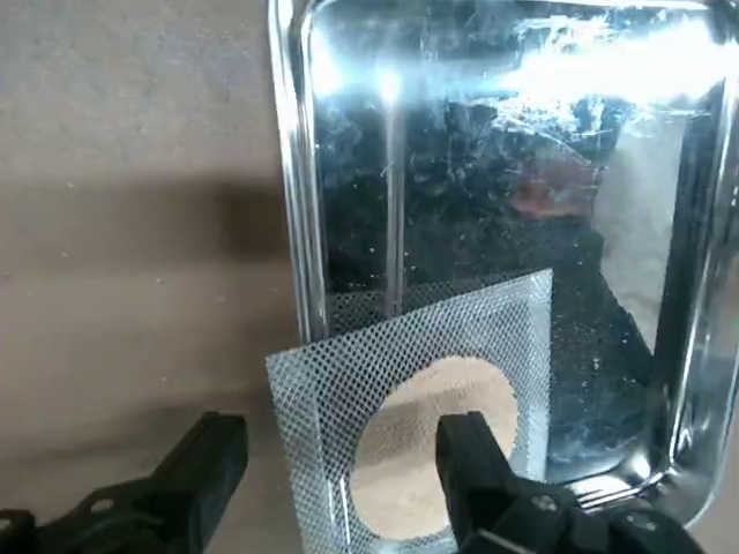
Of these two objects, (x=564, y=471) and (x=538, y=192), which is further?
(x=564, y=471)

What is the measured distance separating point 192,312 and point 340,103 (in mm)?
89

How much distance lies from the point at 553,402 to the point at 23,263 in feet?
0.717

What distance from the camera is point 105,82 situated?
0.132m

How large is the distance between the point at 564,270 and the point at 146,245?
165 mm

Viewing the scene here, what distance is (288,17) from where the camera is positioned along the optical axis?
0.140 metres

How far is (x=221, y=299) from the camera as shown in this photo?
0.519 feet

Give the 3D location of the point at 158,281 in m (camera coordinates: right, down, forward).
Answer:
(-0.073, 0.000, 0.151)

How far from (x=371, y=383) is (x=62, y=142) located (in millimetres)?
126

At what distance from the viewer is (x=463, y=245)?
17.7cm

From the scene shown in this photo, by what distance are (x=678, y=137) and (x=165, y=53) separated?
0.664 ft

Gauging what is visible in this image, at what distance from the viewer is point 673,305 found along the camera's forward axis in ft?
0.707

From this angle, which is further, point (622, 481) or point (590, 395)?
point (622, 481)

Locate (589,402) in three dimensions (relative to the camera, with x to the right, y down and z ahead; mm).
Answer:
(106, 59, 218)

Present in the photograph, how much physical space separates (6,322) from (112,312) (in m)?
0.031

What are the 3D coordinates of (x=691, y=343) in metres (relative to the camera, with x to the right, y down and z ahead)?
(0.159, 0.031, 0.221)

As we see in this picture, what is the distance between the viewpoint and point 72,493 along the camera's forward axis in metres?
0.162

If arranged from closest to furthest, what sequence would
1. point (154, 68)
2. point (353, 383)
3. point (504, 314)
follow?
point (154, 68)
point (353, 383)
point (504, 314)

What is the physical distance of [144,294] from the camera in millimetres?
151

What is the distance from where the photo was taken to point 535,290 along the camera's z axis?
19.2 centimetres

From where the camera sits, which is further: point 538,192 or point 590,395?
point 590,395

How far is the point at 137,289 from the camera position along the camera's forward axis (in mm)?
150

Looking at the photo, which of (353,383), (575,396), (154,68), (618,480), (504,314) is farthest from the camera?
(618,480)
